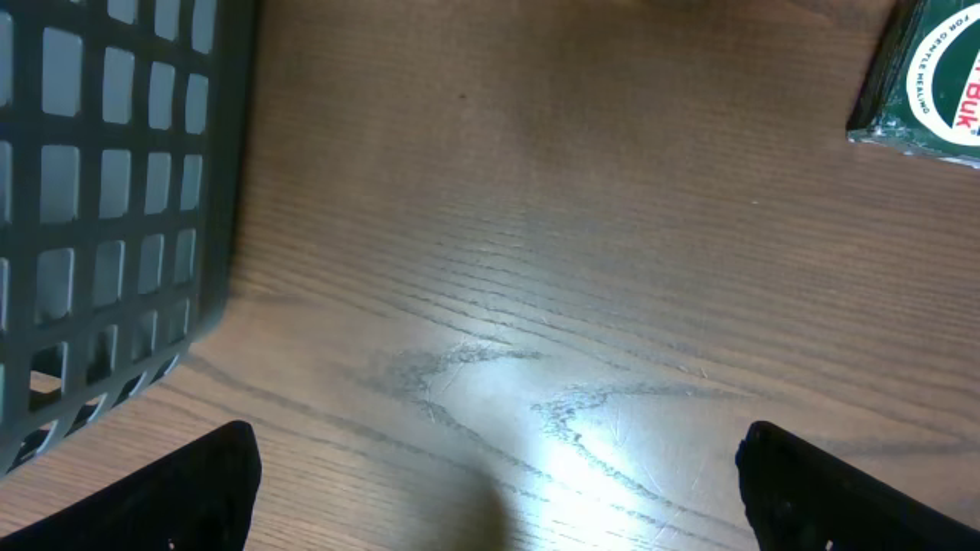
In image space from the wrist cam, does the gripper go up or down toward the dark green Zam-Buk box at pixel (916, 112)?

up

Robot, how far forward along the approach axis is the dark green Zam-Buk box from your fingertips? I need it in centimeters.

14.6 cm

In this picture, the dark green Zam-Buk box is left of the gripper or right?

right

